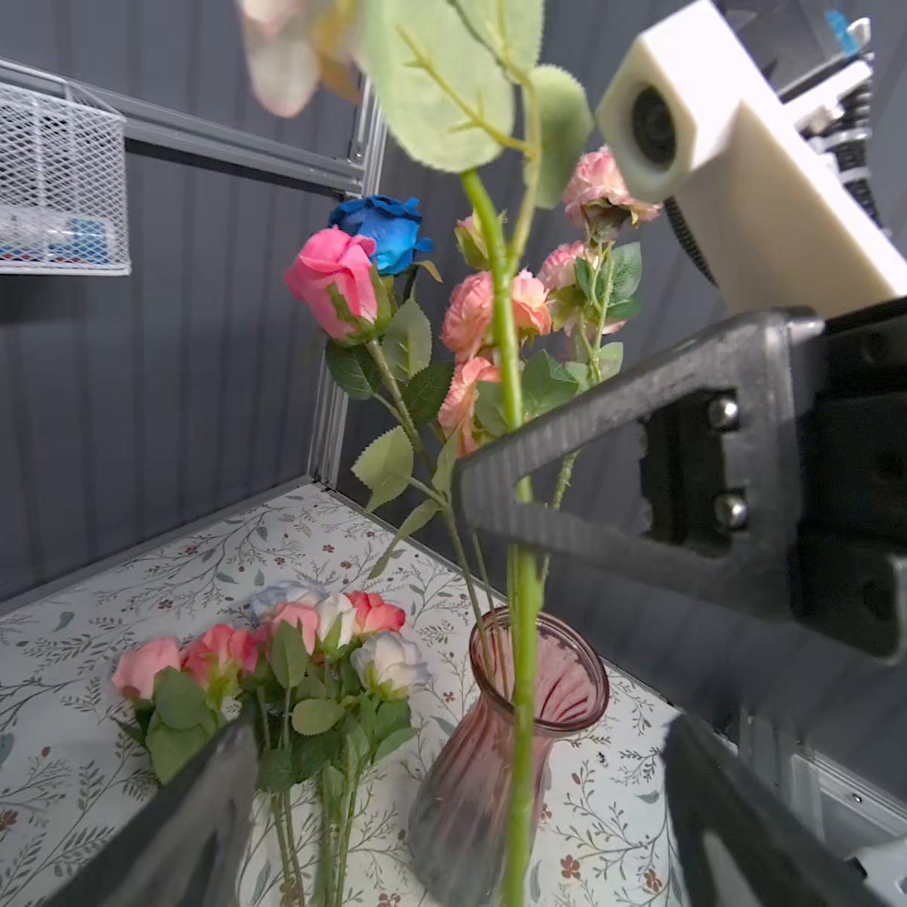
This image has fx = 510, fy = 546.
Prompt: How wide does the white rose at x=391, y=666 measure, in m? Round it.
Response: 0.06 metres

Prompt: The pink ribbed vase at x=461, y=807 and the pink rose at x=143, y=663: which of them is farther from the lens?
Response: The pink rose

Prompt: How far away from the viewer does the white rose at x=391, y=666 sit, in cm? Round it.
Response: 52 centimetres

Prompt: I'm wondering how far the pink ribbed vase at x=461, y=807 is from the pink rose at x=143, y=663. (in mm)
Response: 312 millimetres

